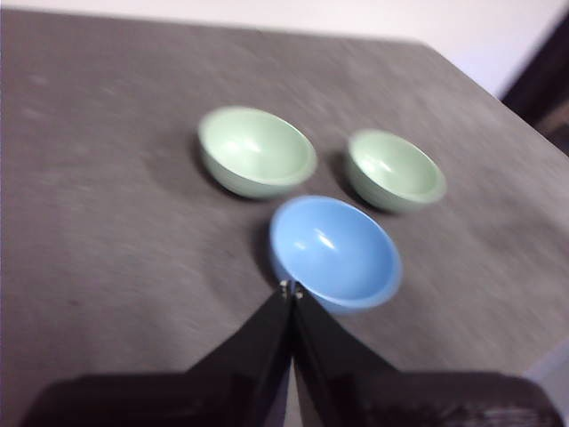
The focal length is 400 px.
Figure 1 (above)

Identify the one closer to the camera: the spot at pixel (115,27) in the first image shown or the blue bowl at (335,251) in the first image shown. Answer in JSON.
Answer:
{"answer": "blue bowl at (335,251) in the first image shown"}
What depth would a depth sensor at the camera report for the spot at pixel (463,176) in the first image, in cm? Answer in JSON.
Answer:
{"answer_cm": 70.7}
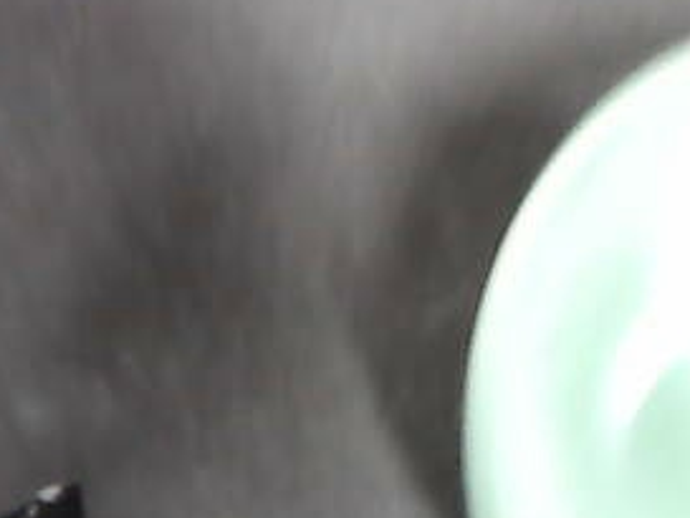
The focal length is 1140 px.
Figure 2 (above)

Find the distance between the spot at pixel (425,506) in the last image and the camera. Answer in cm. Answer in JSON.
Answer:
{"answer_cm": 21.4}
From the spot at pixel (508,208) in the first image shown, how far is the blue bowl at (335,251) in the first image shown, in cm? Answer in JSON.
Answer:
{"answer_cm": 38.3}
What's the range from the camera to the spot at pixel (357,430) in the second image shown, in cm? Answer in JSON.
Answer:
{"answer_cm": 21.7}
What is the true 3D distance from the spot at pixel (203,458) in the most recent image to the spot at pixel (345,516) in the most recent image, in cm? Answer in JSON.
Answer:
{"answer_cm": 2.8}
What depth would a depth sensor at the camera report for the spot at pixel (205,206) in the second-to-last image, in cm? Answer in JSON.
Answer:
{"answer_cm": 46.8}
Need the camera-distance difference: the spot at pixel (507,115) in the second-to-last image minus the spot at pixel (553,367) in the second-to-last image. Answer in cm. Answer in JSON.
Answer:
{"answer_cm": 50.6}
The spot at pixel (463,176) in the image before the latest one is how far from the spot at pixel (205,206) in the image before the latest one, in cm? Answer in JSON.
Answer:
{"answer_cm": 46.9}
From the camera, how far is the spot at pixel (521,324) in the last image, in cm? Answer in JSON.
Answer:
{"answer_cm": 17.5}
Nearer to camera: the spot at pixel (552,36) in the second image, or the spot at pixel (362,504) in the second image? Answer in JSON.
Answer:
{"answer": "spot at pixel (362,504) in the second image"}
